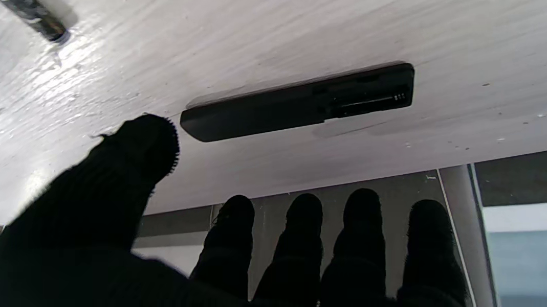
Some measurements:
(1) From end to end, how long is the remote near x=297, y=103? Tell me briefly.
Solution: It measures roughly 146 mm.
